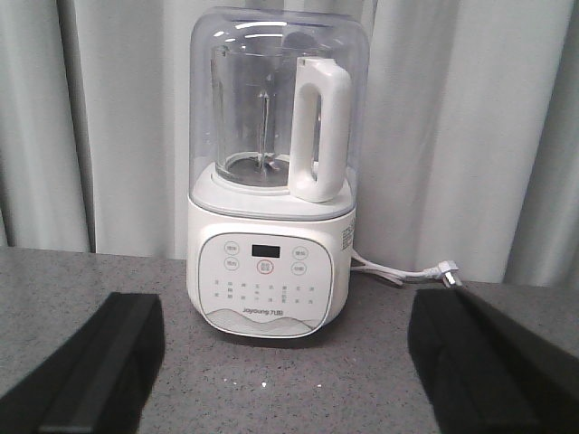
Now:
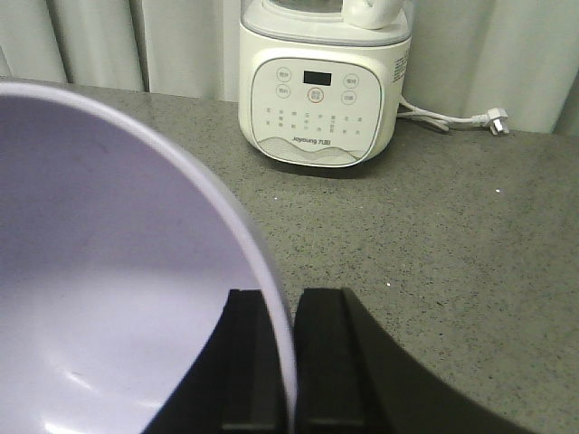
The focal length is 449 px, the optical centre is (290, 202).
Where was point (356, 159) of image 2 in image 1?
[311, 329]
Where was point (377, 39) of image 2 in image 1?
[323, 213]
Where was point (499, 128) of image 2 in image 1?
[452, 281]
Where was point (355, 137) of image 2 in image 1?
[309, 307]
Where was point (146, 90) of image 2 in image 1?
[91, 250]
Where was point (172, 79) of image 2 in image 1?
[120, 239]
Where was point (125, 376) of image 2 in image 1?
out of view
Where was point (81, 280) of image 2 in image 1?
out of view
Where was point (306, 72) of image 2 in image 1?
[254, 246]
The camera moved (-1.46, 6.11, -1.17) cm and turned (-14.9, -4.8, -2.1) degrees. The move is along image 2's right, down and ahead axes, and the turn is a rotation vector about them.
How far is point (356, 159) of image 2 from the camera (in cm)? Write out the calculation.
Match in image 1: (311, 329)
Lens distortion: small
Without the rotation = (311, 329) rotated by (14.9, 4.8, 2.1) degrees = (345, 211)
Disparity in y = 211 - 159 = 52 px
Pixels from centre = 211 - 202 = 9 px
Depth = (focal length · move down - pixels from centre · move ahead) / disparity = (449 · 6.11 - 9 · (-1.17)) / 52 = (2743.39 - (-10.53)) / 52 = 2753.92 / 52 = 53.0 cm
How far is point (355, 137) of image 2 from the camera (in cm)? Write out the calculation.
Match in image 1: (309, 307)
Lens distortion: small
Without the rotation = (309, 307) rotated by (14.9, 4.8, 2.1) degrees = (344, 190)
Disparity in y = 190 - 137 = 53 px
Pixels from centre = 190 - 202 = -12 px
Depth = (focal length · move down - pixels from centre · move ahead) / disparity = (449 · 6.11 - (-12) · (-1.17)) / 53 = (2743.39 - 14.04) / 53 = 2729.35 / 53 = 51.5 cm
